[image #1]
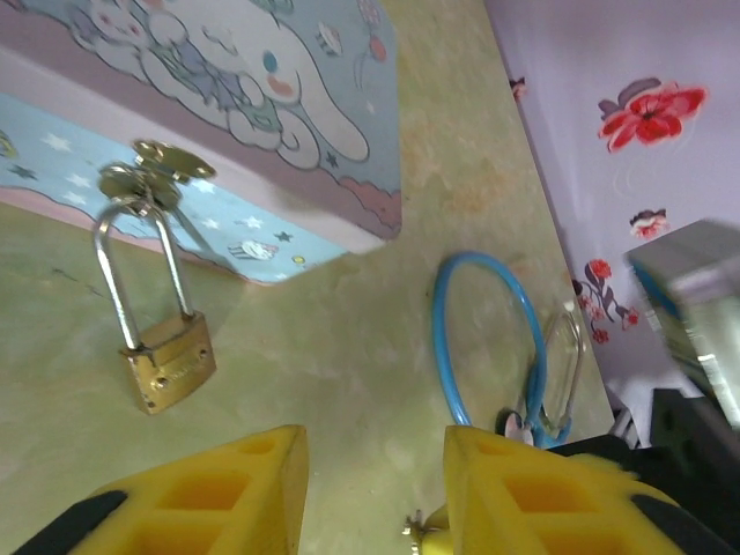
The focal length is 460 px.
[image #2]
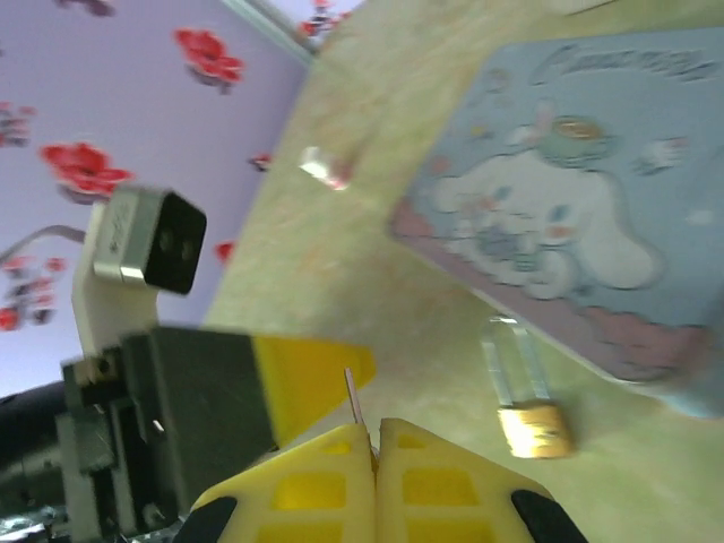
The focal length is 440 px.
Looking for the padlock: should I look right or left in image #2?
right

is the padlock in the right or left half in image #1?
left

